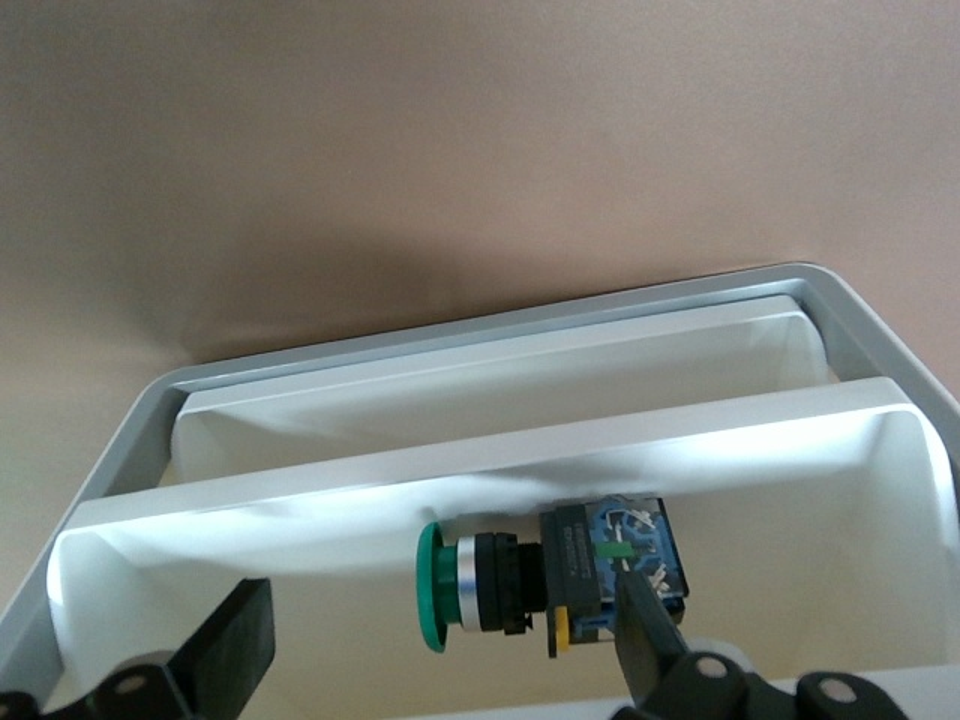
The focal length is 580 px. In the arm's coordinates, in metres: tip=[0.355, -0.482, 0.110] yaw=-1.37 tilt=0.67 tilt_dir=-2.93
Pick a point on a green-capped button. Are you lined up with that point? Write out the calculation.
Green-capped button: pixel (495, 581)
Going straight down, the gripper lands at: (448, 573)
Offset right in the image ≈ 0.014 m
Offset up in the image ≈ -0.001 m
Image right, in the arm's axes = (cos(yaw), sin(yaw)) = (cos(-1.37), sin(-1.37)) = (0.199, -0.980)
Image up, in the arm's axes = (-sin(yaw), cos(yaw)) = (0.980, 0.199)
Move = offset right · image right + offset up · image up = 0.014 · (0.199, -0.980) + (-0.001) · (0.980, 0.199) = (0.002, -0.014) m
Goal = tip + move = (0.355, -0.482) + (0.002, -0.014) = (0.357, -0.496) m
Distance to move = √(0.002² + (-0.014)²) = 0.014 m
Lined up (within 0.02 m)? 0.014 < 0.02, so yes
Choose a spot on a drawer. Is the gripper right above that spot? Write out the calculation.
Drawer: pixel (750, 450)
Going straight down, the gripper lands at: (448, 573)
Offset right in the image ≈ 0.086 m
Offset up in the image ≈ 0.027 m
Image right, in the arm's axes = (cos(yaw), sin(yaw)) = (cos(-1.37), sin(-1.37)) = (0.199, -0.980)
Image up, in the arm's axes = (-sin(yaw), cos(yaw)) = (0.980, 0.199)
Move = offset right · image right + offset up · image up = 0.086 · (0.199, -0.980) + 0.027 · (0.980, 0.199) = (0.044, -0.079) m
Goal = tip + move = (0.355, -0.482) + (0.044, -0.079) = (0.399, -0.561) m
Distance to move = √(0.044² + (-0.079)²) = 0.090 m
Lined up (within 0.02 m)? 0.090 ≥ 0.02, so no
